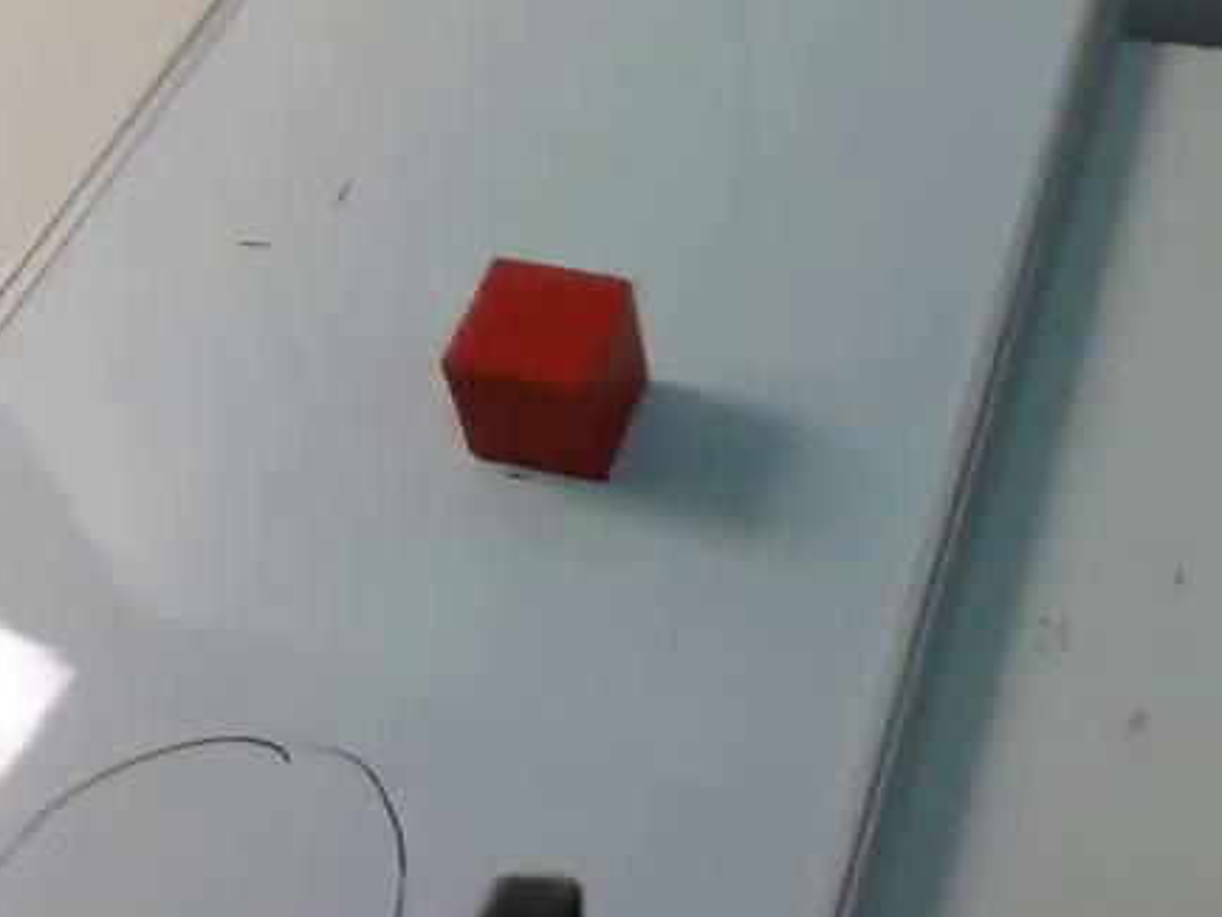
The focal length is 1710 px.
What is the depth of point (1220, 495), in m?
0.553
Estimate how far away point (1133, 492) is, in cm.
55.9
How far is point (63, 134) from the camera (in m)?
0.755
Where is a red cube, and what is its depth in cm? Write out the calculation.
Pixel: (546, 368)
Edges: (527, 466), (564, 269)
Size in the image = √((564 - 527)² + (466 - 269)²) = 200 px
Real size ≈ 6.8 cm
Distance from the camera = focal length × real size / size in the image = 1710 × 6.8 / 200 = 58.1 cm
